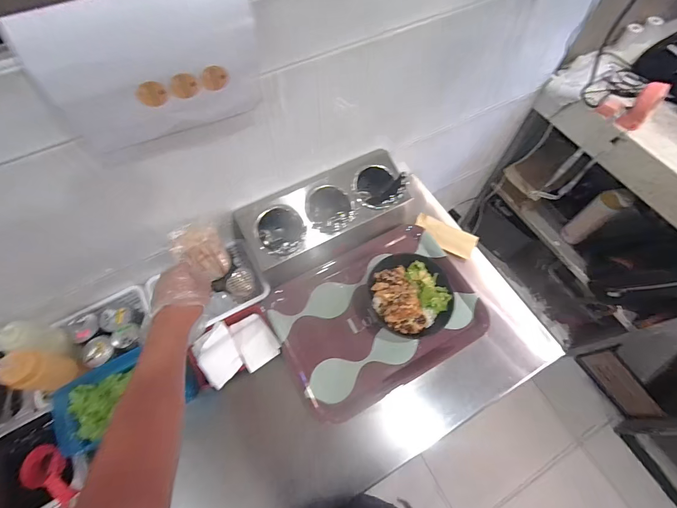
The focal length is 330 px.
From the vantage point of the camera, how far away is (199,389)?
70.3 cm

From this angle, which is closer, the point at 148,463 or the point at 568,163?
the point at 148,463

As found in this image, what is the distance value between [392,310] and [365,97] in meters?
0.437

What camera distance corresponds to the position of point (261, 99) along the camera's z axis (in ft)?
1.700

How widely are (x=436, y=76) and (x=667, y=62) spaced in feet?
2.548

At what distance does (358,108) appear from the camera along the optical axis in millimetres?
674

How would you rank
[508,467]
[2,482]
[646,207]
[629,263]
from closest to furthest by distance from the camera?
[2,482] → [646,207] → [629,263] → [508,467]

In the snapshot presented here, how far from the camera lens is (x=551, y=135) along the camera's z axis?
3.498 feet

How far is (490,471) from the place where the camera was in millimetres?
1347

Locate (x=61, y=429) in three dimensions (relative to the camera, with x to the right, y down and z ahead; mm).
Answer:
(-519, 329, 614)

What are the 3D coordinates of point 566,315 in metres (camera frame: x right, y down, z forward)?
(1.104, 0.295, 1.585)

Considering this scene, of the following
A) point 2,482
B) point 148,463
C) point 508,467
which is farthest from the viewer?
point 508,467

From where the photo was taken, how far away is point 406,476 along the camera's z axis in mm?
1318

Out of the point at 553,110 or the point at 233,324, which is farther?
the point at 553,110

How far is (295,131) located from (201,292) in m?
0.337

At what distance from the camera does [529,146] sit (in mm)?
1143

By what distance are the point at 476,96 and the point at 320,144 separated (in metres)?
0.478

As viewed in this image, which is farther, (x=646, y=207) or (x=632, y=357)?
(x=632, y=357)

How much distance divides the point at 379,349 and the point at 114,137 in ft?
1.943

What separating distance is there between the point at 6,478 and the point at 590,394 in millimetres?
1982

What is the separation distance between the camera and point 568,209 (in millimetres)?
1185

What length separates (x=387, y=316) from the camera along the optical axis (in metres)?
0.666

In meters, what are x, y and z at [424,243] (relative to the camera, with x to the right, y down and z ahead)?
(0.214, -0.027, 0.820)
